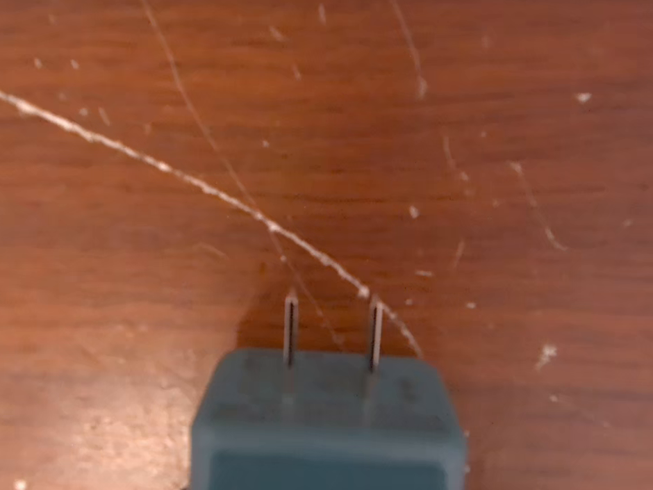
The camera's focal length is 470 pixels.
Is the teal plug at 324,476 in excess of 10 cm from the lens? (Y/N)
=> N
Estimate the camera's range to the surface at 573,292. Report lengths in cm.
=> 9.0 cm
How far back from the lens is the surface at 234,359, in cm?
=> 8.2 cm
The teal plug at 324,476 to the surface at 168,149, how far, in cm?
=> 5.7 cm
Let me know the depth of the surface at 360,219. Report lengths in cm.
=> 8.6 cm
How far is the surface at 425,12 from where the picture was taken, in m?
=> 0.079 m
